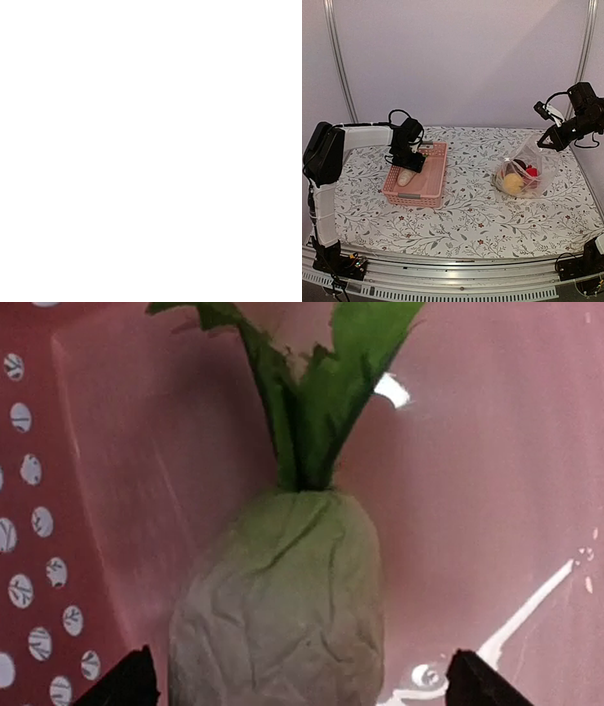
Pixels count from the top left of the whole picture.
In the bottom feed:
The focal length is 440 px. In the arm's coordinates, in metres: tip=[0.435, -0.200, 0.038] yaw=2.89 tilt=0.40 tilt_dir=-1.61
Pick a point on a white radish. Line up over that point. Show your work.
White radish: pixel (279, 627)
Spot straight below the gripper: (301, 675)
Error right in the picture ≈ -0.003 m
Error up in the picture ≈ 0.019 m
Picture right, in the arm's axes = (cos(yaw), sin(yaw)) = (cos(2.89), sin(2.89)) = (-0.969, 0.249)
Picture up, in the arm's axes = (-sin(yaw), cos(yaw)) = (-0.249, -0.969)
Move = error right × picture right + error up × picture up = -0.003 × (-0.969, 0.249) + 0.019 × (-0.249, -0.969) = (-0.002, -0.019) m
New position = tip + move = (0.435, -0.200) + (-0.002, -0.019) = (0.433, -0.219) m
Distance to move = √((-0.002)² + (-0.019)²) = 0.019 m
Lined up before moving (within 0.02 m)? 0.019 < 0.02, so yes
